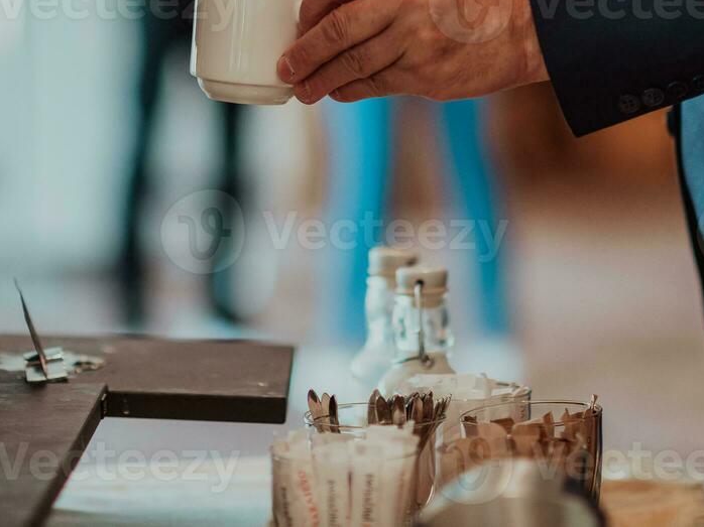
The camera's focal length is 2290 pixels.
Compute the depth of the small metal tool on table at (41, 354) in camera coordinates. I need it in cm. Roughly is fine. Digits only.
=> 170
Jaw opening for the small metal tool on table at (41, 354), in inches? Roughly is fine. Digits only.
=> 1
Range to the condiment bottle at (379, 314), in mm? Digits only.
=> 1868
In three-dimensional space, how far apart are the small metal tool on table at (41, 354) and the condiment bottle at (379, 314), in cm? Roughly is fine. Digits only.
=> 31
